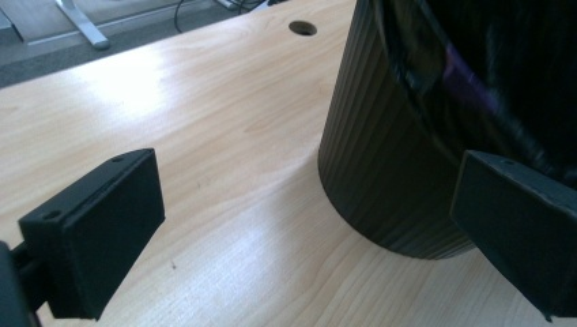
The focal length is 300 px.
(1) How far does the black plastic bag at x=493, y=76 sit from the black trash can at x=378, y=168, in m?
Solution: ~0.100 metres
